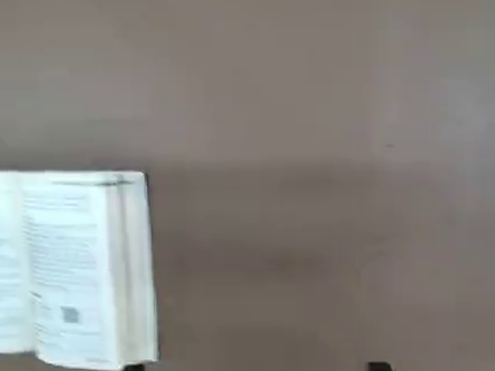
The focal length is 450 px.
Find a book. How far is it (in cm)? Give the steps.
Pixel: (43, 253)
Edge pixels: (37, 355), (40, 172)
Size in the image = sqrt((40 - 37)^2 + (355 - 172)^2) = 183 px
True size ≈ 24.0 cm
Depth = focal length * true size / size in the image = 450 * 24.0 / 183 = 59.0 cm
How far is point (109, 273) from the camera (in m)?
0.510
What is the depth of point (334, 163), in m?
0.459
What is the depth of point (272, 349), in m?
0.513
